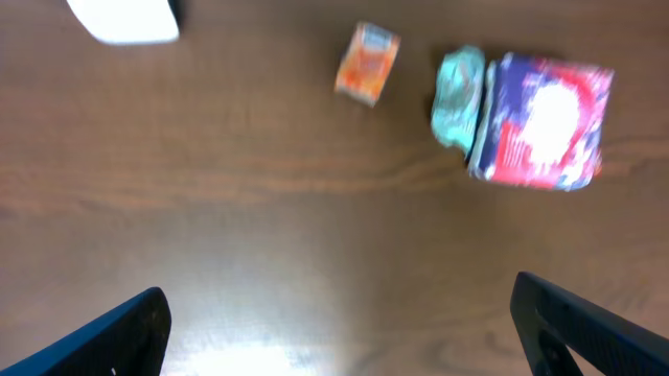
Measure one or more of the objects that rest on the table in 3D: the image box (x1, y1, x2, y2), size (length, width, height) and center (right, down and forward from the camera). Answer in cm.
1. pink and purple packet: [469, 53, 614, 190], [13.8, 12.9, 7.5], [22.8, -7.0, 39.4] cm
2. teal packet: [431, 46, 485, 157], [11.8, 5.7, 4.7], [13.9, -10.3, 39.7] cm

